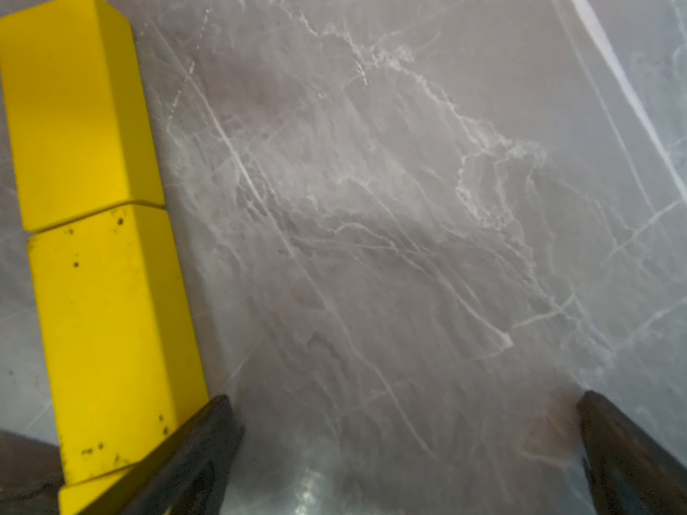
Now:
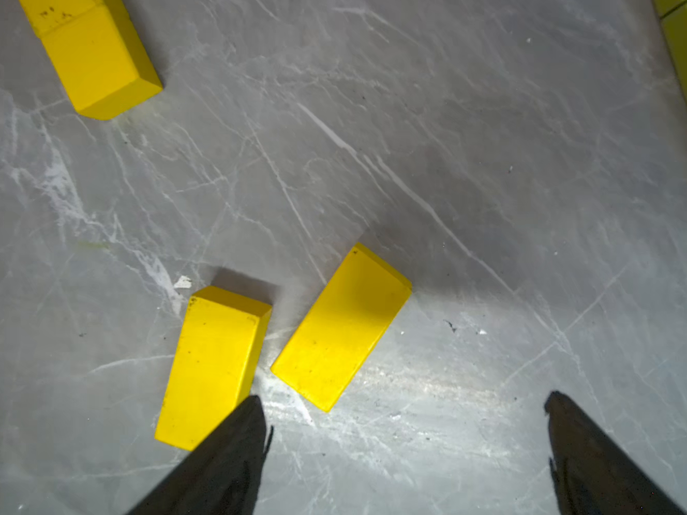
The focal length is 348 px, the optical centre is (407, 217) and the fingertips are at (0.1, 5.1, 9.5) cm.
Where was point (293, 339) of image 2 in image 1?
out of view
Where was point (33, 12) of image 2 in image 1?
[70, 442]
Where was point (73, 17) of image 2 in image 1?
[130, 465]
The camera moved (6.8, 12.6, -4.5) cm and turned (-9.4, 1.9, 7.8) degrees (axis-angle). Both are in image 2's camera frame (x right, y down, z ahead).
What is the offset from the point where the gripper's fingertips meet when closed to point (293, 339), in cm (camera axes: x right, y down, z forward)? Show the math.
Same point in image 1: out of view, so can't triangulate
Depth ≈ 14.6 cm
Right of the camera ≈ -4.8 cm
Down from the camera ≈ 4.8 cm
From the fingertips = (right, down, depth) - fingertips = (-4.8, 4.8, 14.6) - (0.1, 5.1, 9.5) = (-4.9, -0.3, 5.1) cm
Between the fingers? no
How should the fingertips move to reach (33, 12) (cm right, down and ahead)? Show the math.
Same point in image 1: (70, 442)
Lens distortion: small
Corrected for the turn = (70, 442) rotated by (9.4, -1.9, -7.8) degrees = (109, 413)
Shift in y = 413 - 12 = 401 px
Pixels from centre = 413 - 217 = 196 px
Depth = (focal length · move down - pixels from centre · move ahead) / shift = (348 · 12.6 - 196 · (-4.5)) / 401 = (4384.8 - (-882)) / 401 = 5266.8 / 401 = 13.1 cm
Right of the camera ≈ -14.1 cm
Down from the camera ≈ -7.2 cm
From the fingertips = (right, down, depth) - fingertips = (-14.1, -7.2, 13.1) - (0.1, 5.1, 9.5) = (-14.2, -12.3, 3.6) cm
Between the fingers? no
